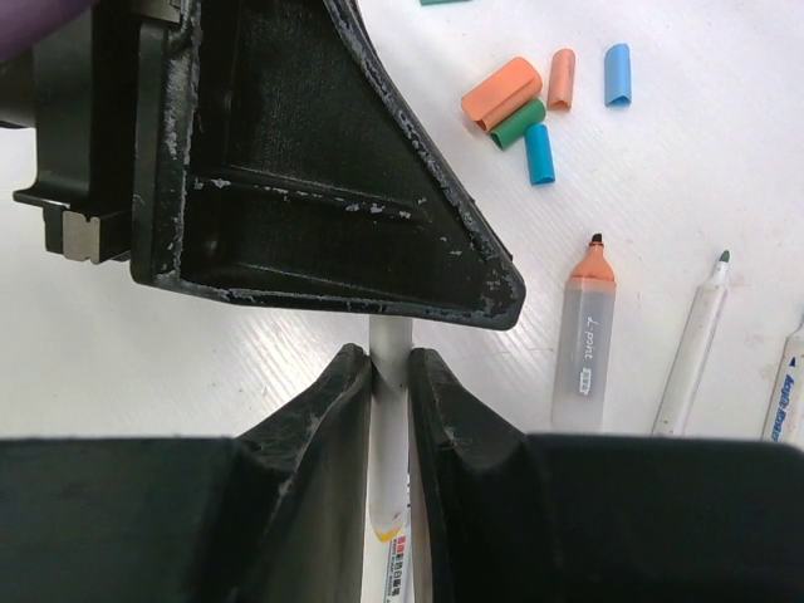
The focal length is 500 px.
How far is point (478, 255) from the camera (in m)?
0.116
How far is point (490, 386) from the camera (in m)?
0.261
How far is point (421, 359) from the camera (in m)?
0.127
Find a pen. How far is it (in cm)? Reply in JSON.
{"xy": [710, 295], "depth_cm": 24.1}
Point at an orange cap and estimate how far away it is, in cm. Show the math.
Location: (515, 82)
Edge pixels: (470, 119), (534, 69)
Span in pixels = sqrt((534 - 470)**2 + (119 - 69)**2) = 81 px
Actual span ~ 4.2 cm
Depth = focal length * actual span / span in pixels = 500 * 4.2 / 81 = 25.9 cm
